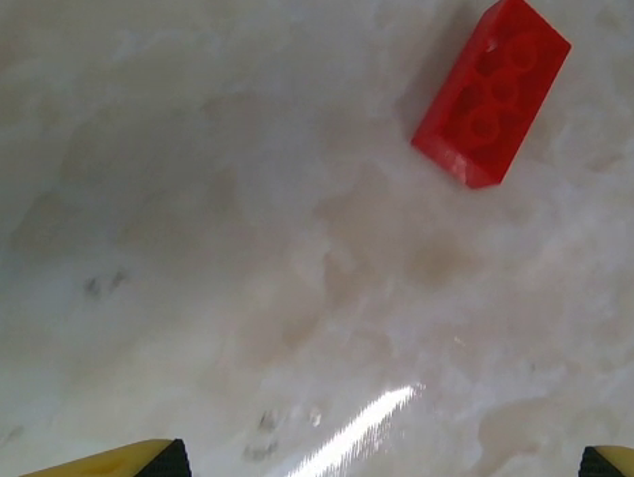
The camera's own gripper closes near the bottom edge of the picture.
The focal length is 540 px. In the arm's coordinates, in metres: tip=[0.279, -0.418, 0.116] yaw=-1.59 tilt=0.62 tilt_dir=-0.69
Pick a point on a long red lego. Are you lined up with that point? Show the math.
Long red lego: pixel (478, 120)
Where the gripper would land if lowered vertically: (267, 377)
Error right in the image ≈ 0.066 m
Error up in the image ≈ 0.090 m
Image right, in the arm's axes = (cos(yaw), sin(yaw)) = (cos(-1.59), sin(-1.59)) = (-0.019, -1.000)
Image up, in the arm's axes = (-sin(yaw), cos(yaw)) = (1.000, -0.019)
Move = error right · image right + error up · image up = 0.066 · (-0.019, -1.000) + 0.090 · (1.000, -0.019) = (0.089, -0.068) m
Target = tip + move = (0.279, -0.418) + (0.089, -0.068) = (0.368, -0.486) m
Length of the move = √(0.089² + (-0.068)²) = 0.112 m
Lined up (within 0.02 m)? 0.112 ≥ 0.02, so no
